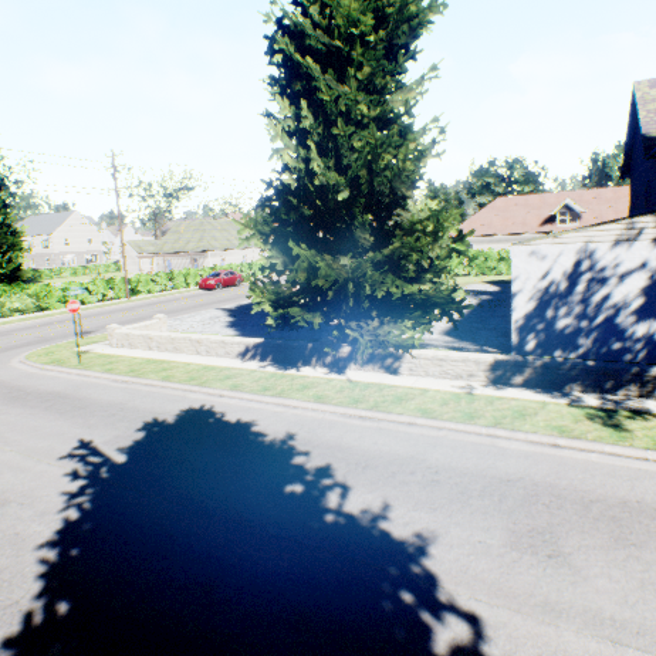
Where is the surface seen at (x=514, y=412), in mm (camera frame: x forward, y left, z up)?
(10179, -4019, -1795)

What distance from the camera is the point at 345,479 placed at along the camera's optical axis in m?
7.94

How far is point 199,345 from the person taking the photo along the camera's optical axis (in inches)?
649

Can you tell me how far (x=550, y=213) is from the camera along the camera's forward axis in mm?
49425

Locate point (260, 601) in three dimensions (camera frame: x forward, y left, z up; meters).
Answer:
(5.39, 0.79, -3.11)

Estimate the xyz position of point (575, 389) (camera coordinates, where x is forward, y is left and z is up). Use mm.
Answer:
(11245, -5889, -1435)

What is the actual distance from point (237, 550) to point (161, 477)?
2.65 meters

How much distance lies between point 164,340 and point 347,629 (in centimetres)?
1418

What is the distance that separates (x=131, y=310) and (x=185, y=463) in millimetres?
24602

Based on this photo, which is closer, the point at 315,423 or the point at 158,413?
the point at 315,423

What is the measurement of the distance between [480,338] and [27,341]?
2058cm

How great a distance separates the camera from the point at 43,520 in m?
7.07

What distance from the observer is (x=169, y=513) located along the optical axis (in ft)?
23.4

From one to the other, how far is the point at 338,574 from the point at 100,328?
22011mm

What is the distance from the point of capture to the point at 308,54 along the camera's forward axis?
12040 mm

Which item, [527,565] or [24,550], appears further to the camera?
[24,550]

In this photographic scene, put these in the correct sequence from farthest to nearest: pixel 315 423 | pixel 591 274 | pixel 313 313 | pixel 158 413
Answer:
pixel 591 274
pixel 313 313
pixel 158 413
pixel 315 423

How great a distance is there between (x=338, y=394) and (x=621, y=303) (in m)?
8.72

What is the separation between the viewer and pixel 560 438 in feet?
29.2

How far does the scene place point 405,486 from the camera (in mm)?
7658

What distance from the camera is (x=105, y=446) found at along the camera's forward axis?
377 inches

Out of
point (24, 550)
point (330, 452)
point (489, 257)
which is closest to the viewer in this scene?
point (24, 550)

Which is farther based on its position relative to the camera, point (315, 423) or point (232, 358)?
point (232, 358)
